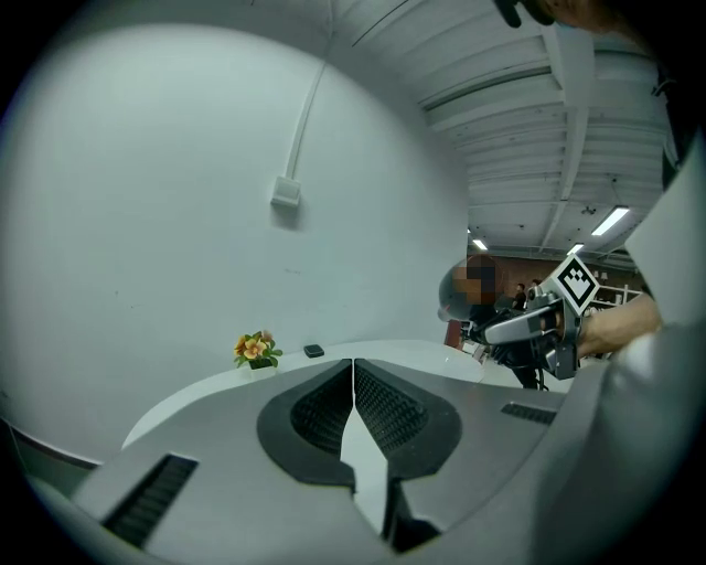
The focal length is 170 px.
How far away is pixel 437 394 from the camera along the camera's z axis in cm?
6.3

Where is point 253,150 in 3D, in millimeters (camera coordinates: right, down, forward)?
(-320, -421, 410)

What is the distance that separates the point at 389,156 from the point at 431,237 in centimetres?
61.4

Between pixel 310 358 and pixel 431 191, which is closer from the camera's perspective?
pixel 310 358

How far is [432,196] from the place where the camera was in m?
1.079

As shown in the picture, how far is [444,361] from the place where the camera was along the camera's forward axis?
611 mm

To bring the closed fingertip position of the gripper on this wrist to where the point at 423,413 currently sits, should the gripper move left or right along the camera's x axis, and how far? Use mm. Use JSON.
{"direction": "right", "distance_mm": 21}

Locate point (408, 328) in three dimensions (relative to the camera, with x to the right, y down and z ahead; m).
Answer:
(0.366, 0.312, 1.033)

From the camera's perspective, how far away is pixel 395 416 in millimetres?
67

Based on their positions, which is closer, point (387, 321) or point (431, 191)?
point (387, 321)

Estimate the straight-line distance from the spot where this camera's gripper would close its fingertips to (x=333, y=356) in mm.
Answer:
536

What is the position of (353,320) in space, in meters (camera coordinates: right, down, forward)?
(0.005, 0.181, 0.739)

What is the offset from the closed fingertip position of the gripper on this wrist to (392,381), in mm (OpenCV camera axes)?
(13, -1, -32)

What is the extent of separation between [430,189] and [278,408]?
136.7cm

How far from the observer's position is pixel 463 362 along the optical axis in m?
0.596

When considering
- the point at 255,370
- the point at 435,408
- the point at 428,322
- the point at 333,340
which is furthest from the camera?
the point at 428,322

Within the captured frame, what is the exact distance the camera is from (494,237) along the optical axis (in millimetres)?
3862

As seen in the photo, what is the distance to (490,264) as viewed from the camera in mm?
168

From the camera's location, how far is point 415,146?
0.913 metres

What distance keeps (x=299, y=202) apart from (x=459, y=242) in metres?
1.561

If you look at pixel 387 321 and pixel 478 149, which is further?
pixel 478 149

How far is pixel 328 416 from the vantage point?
0.246ft

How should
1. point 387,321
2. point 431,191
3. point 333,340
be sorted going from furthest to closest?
1. point 431,191
2. point 387,321
3. point 333,340

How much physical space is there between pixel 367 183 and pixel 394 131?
47.9cm

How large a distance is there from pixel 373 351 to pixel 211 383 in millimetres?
581

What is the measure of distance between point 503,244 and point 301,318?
5.864 meters

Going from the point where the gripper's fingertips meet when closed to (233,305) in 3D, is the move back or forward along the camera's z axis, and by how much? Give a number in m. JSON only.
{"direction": "forward", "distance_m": 0.335}
